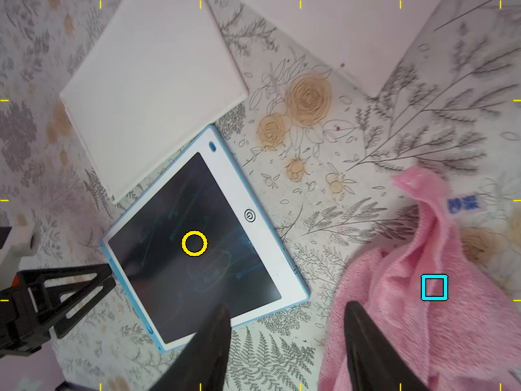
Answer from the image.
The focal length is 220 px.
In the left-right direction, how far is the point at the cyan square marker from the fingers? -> 0.101m right
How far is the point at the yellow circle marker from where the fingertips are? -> 0.177m
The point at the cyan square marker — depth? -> 0.150m
